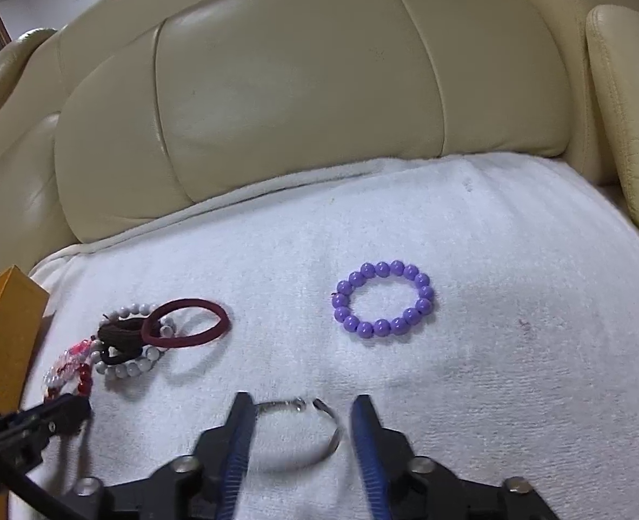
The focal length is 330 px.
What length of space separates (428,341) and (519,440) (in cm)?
7.2

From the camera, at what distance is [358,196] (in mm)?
277

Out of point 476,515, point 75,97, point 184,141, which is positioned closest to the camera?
point 476,515

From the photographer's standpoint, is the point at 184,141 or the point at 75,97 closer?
the point at 184,141

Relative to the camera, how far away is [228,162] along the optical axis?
1.022 feet

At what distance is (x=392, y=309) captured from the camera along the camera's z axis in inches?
7.34

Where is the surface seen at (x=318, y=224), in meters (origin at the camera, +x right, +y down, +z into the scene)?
(0.000, -0.028, 0.260)

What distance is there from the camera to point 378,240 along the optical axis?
231 mm

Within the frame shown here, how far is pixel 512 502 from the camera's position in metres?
0.055

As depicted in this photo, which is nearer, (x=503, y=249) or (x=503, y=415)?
(x=503, y=415)

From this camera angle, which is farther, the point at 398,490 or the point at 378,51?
the point at 378,51

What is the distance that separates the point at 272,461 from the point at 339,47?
1.111ft

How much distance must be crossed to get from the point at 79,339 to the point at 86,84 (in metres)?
0.367

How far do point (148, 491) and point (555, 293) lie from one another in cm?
21.7

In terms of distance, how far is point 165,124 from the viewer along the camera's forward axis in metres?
0.302

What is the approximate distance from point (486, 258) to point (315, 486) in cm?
16.7

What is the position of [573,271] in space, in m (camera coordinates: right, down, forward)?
(0.167, -0.001, 0.172)

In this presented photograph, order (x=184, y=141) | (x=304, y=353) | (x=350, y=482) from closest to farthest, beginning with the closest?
(x=350, y=482) < (x=304, y=353) < (x=184, y=141)

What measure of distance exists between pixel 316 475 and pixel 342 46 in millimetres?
343

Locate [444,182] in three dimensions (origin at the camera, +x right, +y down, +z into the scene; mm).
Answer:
(106, -69, 266)

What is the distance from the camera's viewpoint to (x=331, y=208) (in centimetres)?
27.1

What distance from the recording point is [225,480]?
0.066 metres

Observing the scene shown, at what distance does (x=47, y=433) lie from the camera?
4.91 inches
